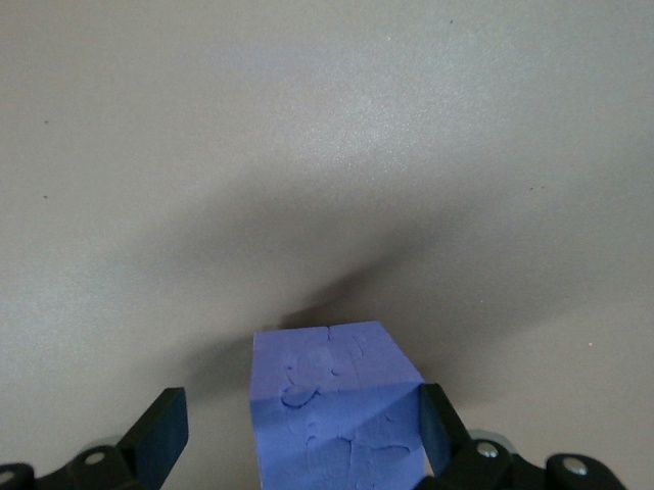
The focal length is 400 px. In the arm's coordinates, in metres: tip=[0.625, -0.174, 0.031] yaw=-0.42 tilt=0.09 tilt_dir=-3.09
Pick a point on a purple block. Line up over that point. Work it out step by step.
Purple block: pixel (338, 409)
Going straight down, the gripper lands at: (303, 390)
Gap right in the picture ≈ 0.016 m
Gap up in the picture ≈ 0.007 m (as if seen from straight overhead; perspective puts the point's pixel below the landing spot)
Picture right, in the arm's axes = (cos(yaw), sin(yaw)) = (cos(-0.42), sin(-0.42)) = (0.913, -0.408)
Picture up, in the arm's axes = (-sin(yaw), cos(yaw)) = (0.408, 0.913)
Move = gap right · picture right + gap up · picture up = 0.016 · (0.913, -0.408) + 0.007 · (0.408, 0.913) = (0.017, 0.000) m
New position = tip + move = (0.625, -0.174) + (0.017, 0.000) = (0.642, -0.174) m
Distance to move = √(0.017² + 0.000²) = 0.017 m
Lined up before the move (within 0.02 m)? 0.017 < 0.02, so yes
